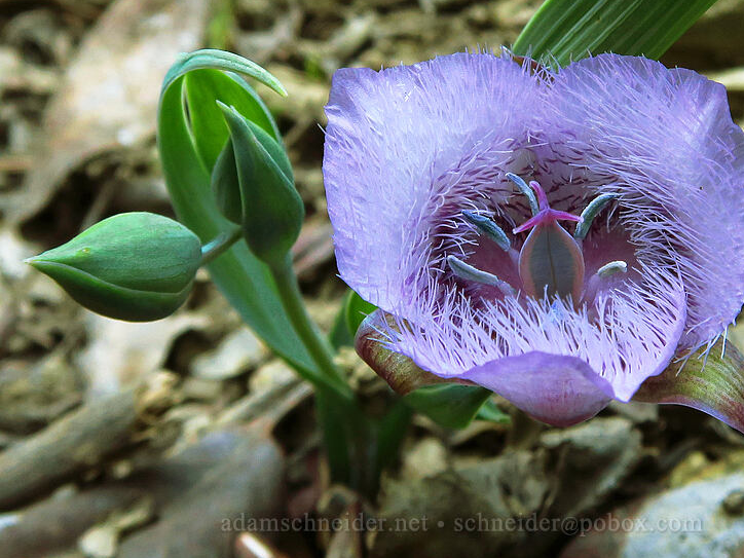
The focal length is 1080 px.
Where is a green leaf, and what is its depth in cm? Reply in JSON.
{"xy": [197, 186], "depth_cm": 9.7}
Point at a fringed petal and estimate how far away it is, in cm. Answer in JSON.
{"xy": [667, 174], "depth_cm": 8.6}
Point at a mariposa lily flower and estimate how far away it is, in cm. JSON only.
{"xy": [546, 226], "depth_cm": 8.7}
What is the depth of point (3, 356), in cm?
13.5
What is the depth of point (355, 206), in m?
0.080
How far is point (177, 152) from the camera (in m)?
0.095
